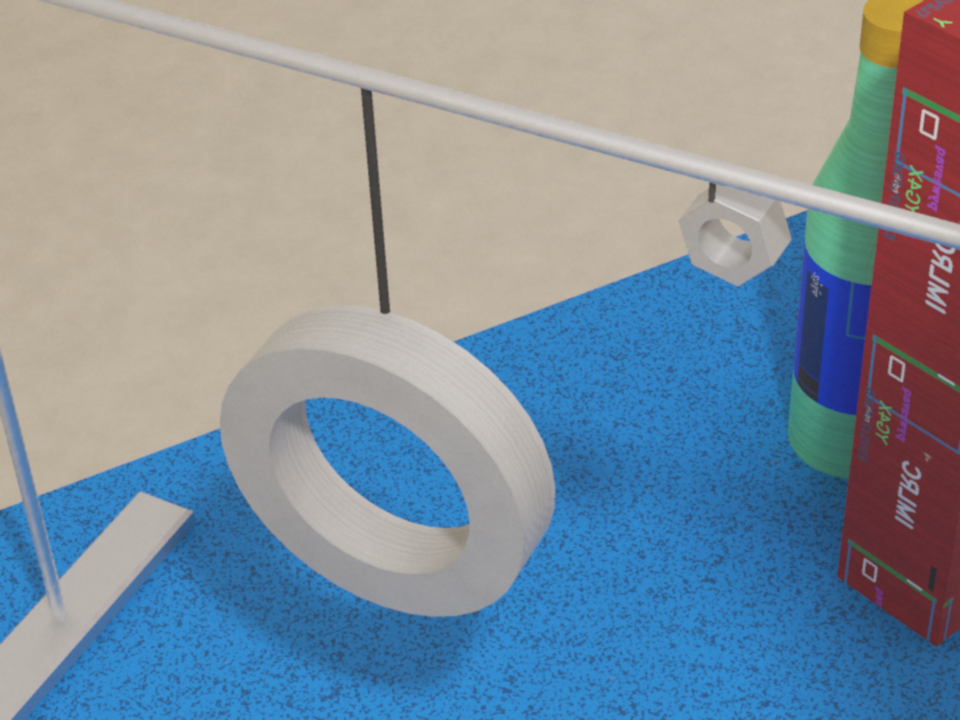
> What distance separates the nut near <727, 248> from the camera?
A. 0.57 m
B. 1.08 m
A.
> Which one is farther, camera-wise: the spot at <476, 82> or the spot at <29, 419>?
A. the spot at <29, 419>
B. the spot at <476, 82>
B.
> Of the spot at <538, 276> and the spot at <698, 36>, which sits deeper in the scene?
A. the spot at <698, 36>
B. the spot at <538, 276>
A.
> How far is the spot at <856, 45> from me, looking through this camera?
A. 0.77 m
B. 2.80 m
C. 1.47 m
B.
